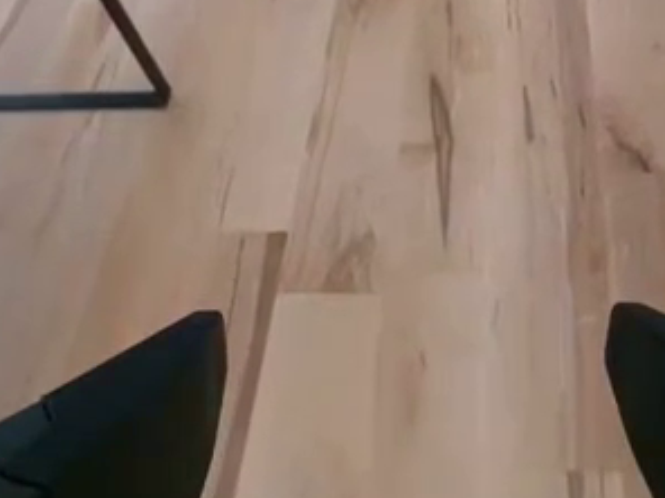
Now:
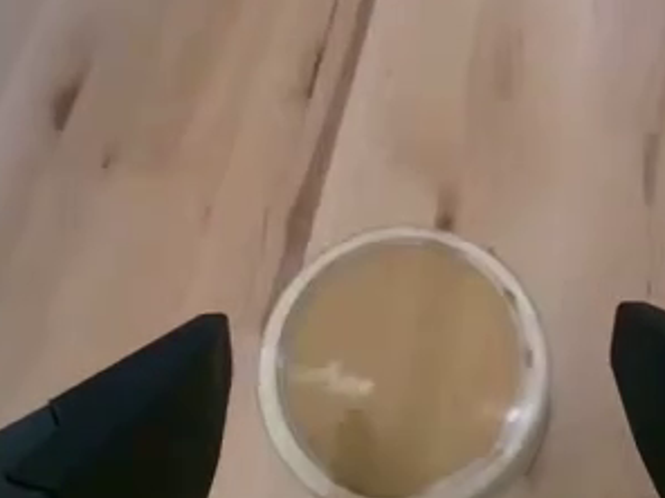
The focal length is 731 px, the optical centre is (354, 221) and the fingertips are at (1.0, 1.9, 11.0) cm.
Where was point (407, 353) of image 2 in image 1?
out of view
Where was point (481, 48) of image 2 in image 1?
[384, 375]
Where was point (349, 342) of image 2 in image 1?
out of view
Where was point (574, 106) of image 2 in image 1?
[487, 438]
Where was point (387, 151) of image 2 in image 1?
out of view
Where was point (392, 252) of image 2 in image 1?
out of view
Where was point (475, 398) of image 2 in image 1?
out of view
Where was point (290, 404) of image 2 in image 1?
out of view
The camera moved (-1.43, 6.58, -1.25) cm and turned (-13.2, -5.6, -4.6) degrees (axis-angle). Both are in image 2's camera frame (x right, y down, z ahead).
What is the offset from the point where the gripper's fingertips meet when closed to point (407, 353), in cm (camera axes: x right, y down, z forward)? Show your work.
In image 1: out of view, so can't triangulate
Depth by eye ~ 15.0 cm
Right of the camera = (x - centre x) * depth / focal length = (407 - 354) * 15.0 / 731 = 1.1 cm
Down from the camera = (y - centre y) * depth / focal length = (353 - 221) * 15.0 / 731 = 2.7 cm
From the fingertips = (right, down, depth) - fingertips = (1.1, 2.7, 15.0) - (1.0, 1.9, 11.0) = (0.1, 0.8, 4.0) cm
If I closed now, would that point be between the fingertips? no
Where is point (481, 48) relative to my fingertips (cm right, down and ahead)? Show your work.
In image 1: (384, 375)
Lens distortion: small
Corrected for the turn = (384, 375) rotated by (13.2, 5.6, 4.6) degrees = (449, 210)
Disparity in y = 210 - 48 = 162 px
Pixels from centre = 210 - 221 = -11 px
Depth = (focal length * move down - pixels from centre * move ahead) / disparity = (731 * 6.58 - (-11) * (-1.25)) / 162 = (4809.98 - 13.75) / 162 = 4796.23 / 162 = 29.6 cm
Right of the camera = (x - centre x) * depth / focal length = (481 - 354) * 29.6 / 731 = 5.1 cm
Down from the camera = (y - centre y) * depth / focal length = (48 - 221) * 29.6 / 731 = -7.0 cm
From the fingertips = (right, down, depth) - fingertips = (5.1, -7.0, 29.6) - (1.0, 1.9, 11.0) = (4.1, -8.9, 18.6) cm
If I closed now, would that point be between the fingertips? no
